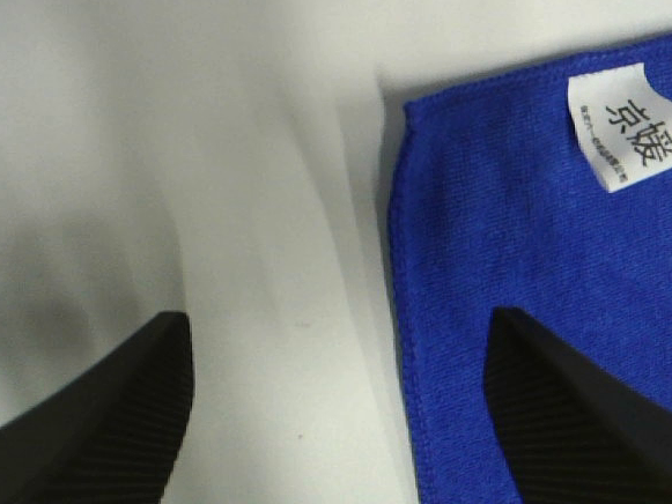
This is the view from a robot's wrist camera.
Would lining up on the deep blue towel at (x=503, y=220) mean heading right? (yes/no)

Yes

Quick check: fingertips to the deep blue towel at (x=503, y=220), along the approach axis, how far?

4.8 cm

